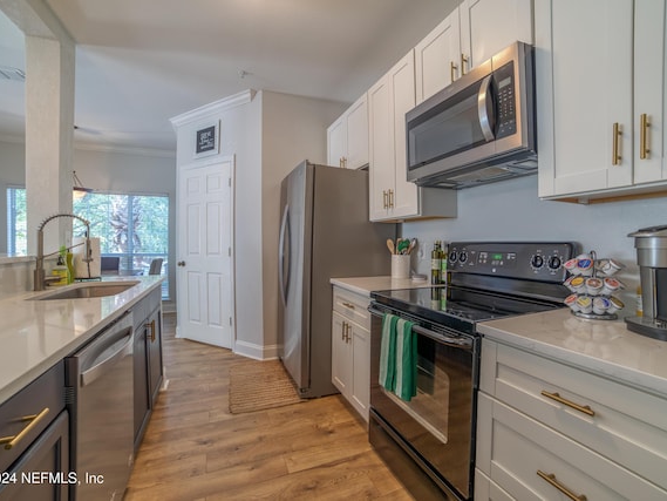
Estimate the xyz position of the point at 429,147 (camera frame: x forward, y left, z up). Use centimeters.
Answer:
(172, -53, 57)

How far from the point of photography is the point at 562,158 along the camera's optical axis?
1158 millimetres

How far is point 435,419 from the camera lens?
1.31 metres

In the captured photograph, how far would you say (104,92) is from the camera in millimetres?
3406

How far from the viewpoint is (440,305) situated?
139cm

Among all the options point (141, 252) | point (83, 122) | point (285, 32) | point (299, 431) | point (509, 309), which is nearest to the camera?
point (509, 309)

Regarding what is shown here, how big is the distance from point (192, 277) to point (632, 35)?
413cm

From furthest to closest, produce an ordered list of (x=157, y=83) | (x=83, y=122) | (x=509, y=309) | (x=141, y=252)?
(x=141, y=252) → (x=83, y=122) → (x=157, y=83) → (x=509, y=309)

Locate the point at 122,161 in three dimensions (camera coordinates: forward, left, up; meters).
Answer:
(5.42, 3.46, 1.47)

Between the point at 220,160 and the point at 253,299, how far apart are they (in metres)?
1.62

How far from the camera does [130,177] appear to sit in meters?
5.46

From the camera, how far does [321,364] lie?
96.0 inches

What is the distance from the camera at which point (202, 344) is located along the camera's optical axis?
384 cm

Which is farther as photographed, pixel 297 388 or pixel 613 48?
pixel 297 388

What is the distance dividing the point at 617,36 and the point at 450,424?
4.72 ft

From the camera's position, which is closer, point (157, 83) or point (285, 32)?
point (285, 32)

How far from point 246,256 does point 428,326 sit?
2.54m

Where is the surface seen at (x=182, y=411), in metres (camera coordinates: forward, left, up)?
(2.28, 1.05, -1.12)

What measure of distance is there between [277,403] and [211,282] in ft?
6.25

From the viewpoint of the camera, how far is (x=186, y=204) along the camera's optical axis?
399 centimetres

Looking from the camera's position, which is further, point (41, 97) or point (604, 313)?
point (41, 97)

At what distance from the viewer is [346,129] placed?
2855mm

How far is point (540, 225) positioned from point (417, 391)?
3.30ft
